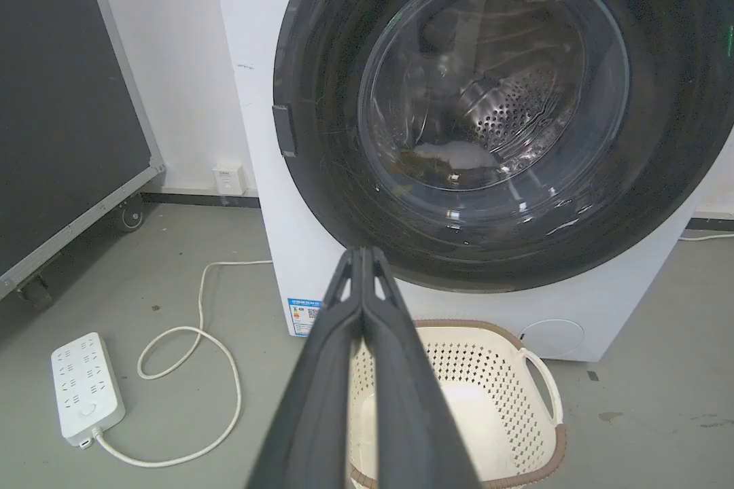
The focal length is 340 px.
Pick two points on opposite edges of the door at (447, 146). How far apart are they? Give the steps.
Actual span: about 48.9 cm
Opposite edges: (279, 146), (722, 146)
Span in the image = 722 - 279 = 443 px
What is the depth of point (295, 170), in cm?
44.0
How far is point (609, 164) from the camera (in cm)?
38.6
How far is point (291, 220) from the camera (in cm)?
52.5
